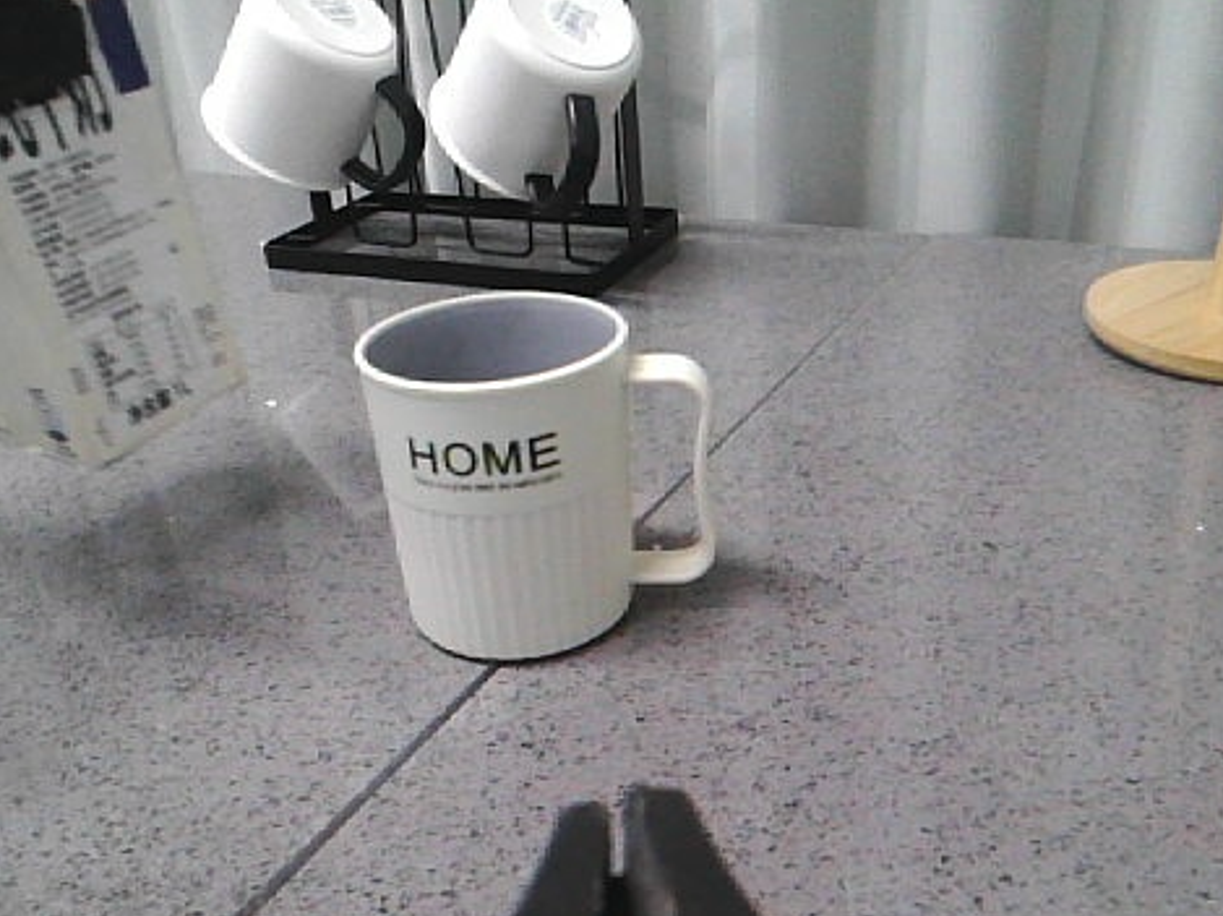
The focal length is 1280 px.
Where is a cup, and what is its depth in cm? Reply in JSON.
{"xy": [499, 392], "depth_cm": 35.5}
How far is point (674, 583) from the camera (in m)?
0.439
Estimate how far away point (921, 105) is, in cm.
75.7
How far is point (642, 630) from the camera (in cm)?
41.5
